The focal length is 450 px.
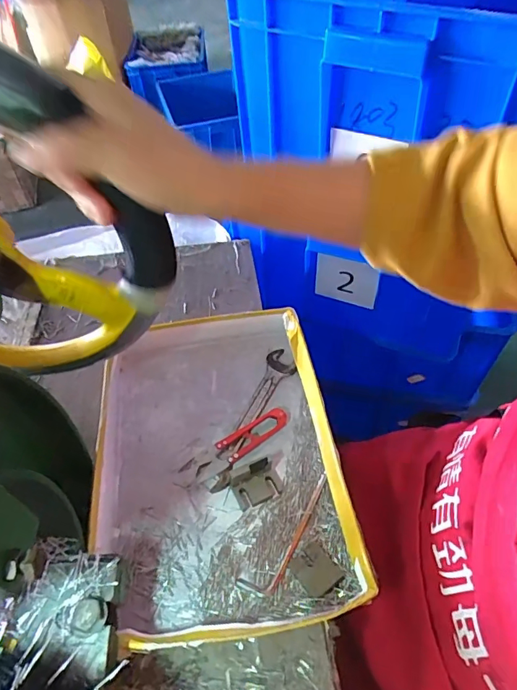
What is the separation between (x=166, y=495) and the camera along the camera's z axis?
0.424 m

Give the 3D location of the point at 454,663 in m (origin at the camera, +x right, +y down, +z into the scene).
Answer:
(0.142, 0.229, 0.325)

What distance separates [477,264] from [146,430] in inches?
13.51

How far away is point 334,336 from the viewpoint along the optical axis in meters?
0.847

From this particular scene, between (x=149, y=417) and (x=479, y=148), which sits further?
(x=149, y=417)

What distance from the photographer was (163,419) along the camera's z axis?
18.84 inches

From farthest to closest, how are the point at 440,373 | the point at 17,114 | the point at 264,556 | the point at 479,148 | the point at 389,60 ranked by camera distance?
the point at 440,373 > the point at 389,60 > the point at 264,556 > the point at 479,148 > the point at 17,114

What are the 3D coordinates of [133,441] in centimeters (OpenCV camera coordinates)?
(-12.7, 9.9, 45.9)

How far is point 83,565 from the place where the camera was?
32.2 centimetres

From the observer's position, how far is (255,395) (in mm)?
485

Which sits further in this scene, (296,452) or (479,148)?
(296,452)

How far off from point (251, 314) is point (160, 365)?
12.1cm

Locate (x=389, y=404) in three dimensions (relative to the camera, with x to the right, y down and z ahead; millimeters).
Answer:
(302, 137, 1036)

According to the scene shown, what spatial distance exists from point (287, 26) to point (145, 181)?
0.333m

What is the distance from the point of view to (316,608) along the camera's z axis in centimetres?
35.7

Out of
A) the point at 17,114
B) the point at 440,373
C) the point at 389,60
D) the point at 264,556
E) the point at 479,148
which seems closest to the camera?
the point at 17,114

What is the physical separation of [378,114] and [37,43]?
2.158 m

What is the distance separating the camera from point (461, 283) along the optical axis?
32.8 centimetres

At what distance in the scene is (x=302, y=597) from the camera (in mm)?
364

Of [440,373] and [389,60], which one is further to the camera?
[440,373]

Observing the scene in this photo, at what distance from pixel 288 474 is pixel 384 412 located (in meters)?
0.677

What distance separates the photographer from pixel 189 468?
427mm

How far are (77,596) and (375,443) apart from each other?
36.9 centimetres
